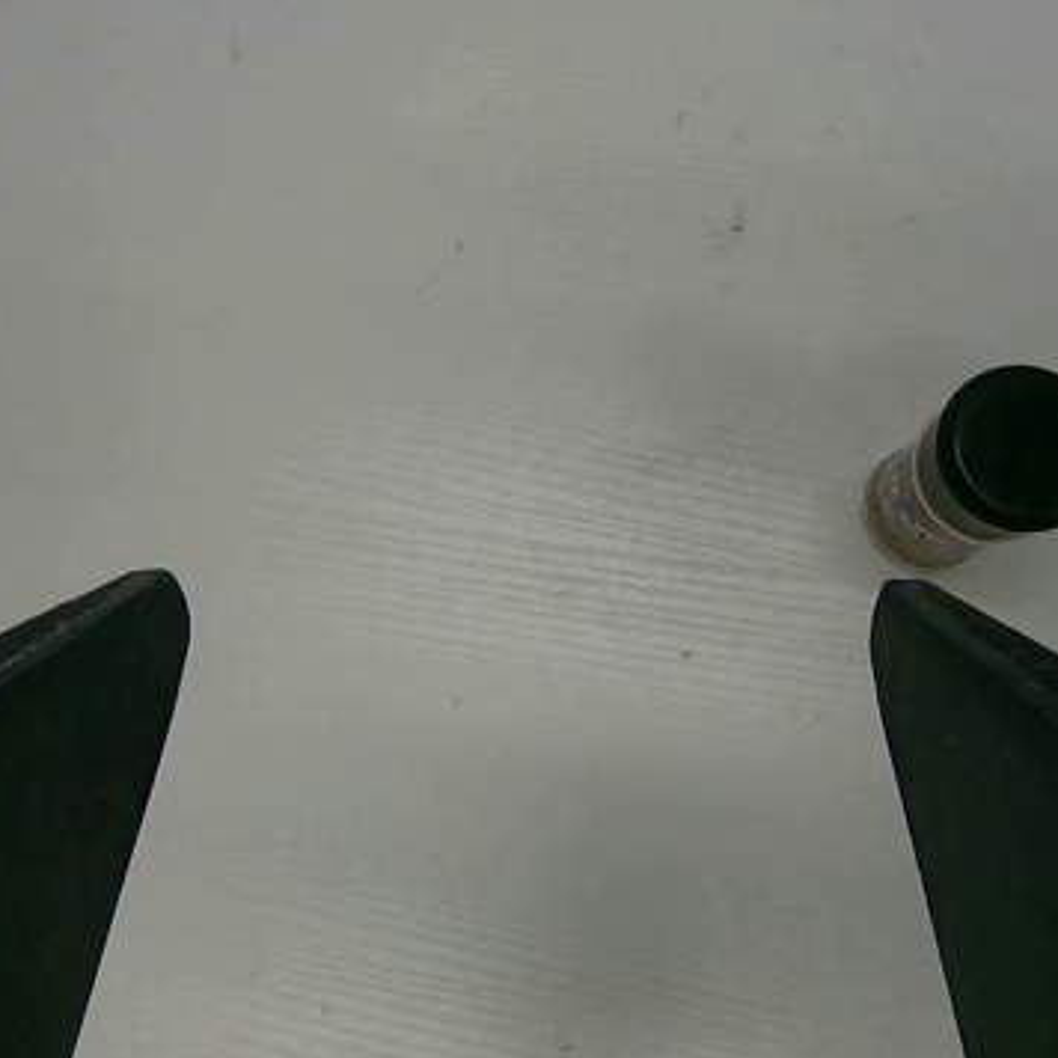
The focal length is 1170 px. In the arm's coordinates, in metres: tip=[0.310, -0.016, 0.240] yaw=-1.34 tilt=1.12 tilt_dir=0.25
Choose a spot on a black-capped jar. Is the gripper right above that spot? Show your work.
Black-capped jar: pixel (1008, 462)
Where the gripper would land: (574, 687)
Gap right in the picture ≈ 0.103 m
Gap up in the picture ≈ 0.047 m
Picture right, in the arm's axes = (cos(yaw), sin(yaw)) = (cos(-1.34), sin(-1.34)) = (0.229, -0.973)
Picture up, in the arm's axes = (-sin(yaw), cos(yaw)) = (0.973, 0.229)
Move = gap right × picture right + gap up × picture up = 0.103 × (0.229, -0.973) + 0.047 × (0.973, 0.229) = (0.069, -0.089) m
Goal = tip + move = (0.310, -0.016) + (0.069, -0.089) = (0.379, -0.105) m
Distance to move = √(0.069² + (-0.089)²) = 0.113 m
Lined up (within 0.02 m)? 0.113 ≥ 0.02, so no
